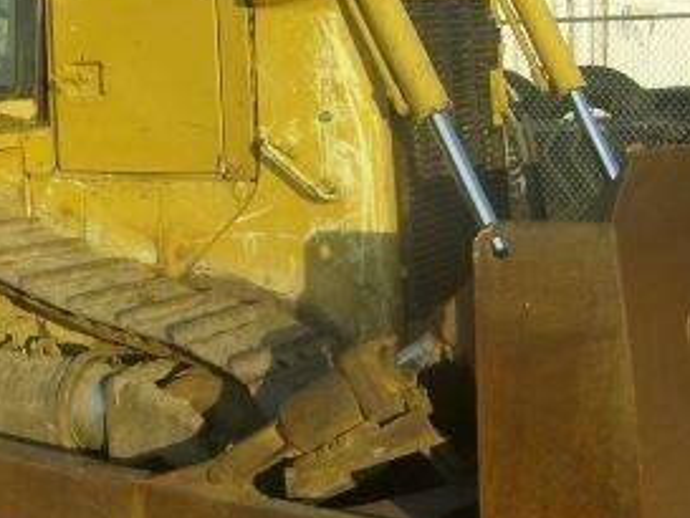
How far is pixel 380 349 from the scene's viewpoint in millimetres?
4685

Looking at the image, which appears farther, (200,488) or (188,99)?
(188,99)

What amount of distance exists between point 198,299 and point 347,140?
0.75 meters

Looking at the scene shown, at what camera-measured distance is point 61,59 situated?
605cm

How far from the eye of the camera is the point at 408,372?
15.3 feet

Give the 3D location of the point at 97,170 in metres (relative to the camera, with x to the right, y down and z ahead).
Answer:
(-0.93, -0.33, 6.06)

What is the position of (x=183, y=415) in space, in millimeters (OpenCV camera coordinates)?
(-526, 508, 5308)

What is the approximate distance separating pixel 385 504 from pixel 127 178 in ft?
6.03

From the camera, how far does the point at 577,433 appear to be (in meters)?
4.24

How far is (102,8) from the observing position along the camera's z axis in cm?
594

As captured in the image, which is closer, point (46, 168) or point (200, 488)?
point (200, 488)

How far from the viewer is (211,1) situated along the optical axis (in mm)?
5734

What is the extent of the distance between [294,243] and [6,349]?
115 cm

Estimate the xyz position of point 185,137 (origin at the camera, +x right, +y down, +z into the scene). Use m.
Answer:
(-0.58, -0.44, 5.88)

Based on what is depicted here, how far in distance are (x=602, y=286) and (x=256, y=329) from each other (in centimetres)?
151

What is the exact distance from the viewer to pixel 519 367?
14.1ft

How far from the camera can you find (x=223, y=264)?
5832 mm

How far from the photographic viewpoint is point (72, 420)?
548 cm

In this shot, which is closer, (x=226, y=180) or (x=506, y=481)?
(x=506, y=481)

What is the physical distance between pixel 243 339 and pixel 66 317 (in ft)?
2.19

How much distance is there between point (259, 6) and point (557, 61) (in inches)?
53.8
